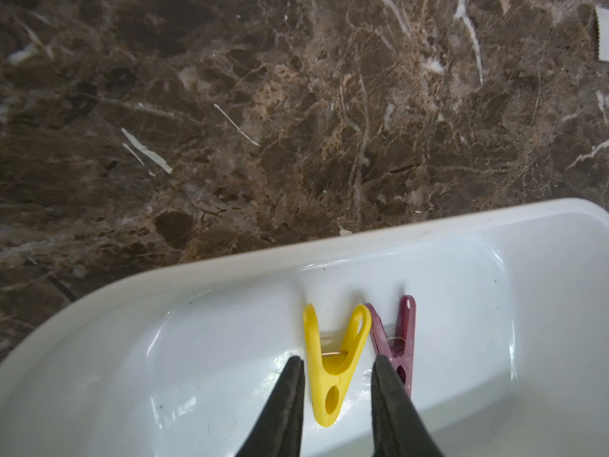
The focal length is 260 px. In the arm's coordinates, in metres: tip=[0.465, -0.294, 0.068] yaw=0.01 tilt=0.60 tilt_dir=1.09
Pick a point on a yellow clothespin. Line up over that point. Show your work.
Yellow clothespin: pixel (331, 378)
Spot straight below the gripper: (314, 337)
Offset right in the picture ≈ 0.008 m
Offset up in the picture ≈ -0.018 m
Picture right, in the arm's axes = (cos(yaw), sin(yaw)) = (cos(0.01), sin(0.01)) = (1.000, 0.010)
Picture up, in the arm's axes = (-sin(yaw), cos(yaw)) = (-0.010, 1.000)
Move = offset right × picture right + offset up × picture up = 0.008 × (1.000, 0.010) + (-0.018) × (-0.010, 1.000) = (0.008, -0.018) m
Goal = tip + move = (0.465, -0.294) + (0.008, -0.018) = (0.473, -0.312) m
Length of the move = √(0.008² + (-0.018)²) = 0.01970 m
Lined up before the move (within 0.02 m)? 0.01970 < 0.02, so yes
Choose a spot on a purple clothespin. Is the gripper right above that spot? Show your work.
Purple clothespin: pixel (400, 338)
Spot straight below the gripper: (314, 337)
Offset right in the picture ≈ 0.051 m
Offset up in the picture ≈ -0.008 m
Picture right, in the arm's axes = (cos(yaw), sin(yaw)) = (cos(0.01), sin(0.01)) = (1.000, 0.010)
Picture up, in the arm's axes = (-sin(yaw), cos(yaw)) = (-0.010, 1.000)
Move = offset right × picture right + offset up × picture up = 0.051 × (1.000, 0.010) + (-0.008) × (-0.010, 1.000) = (0.051, -0.007) m
Goal = tip + move = (0.465, -0.294) + (0.051, -0.007) = (0.516, -0.301) m
Length of the move = √(0.051² + (-0.007)²) = 0.051 m
Lined up (within 0.02 m)? 0.051 ≥ 0.02, so no
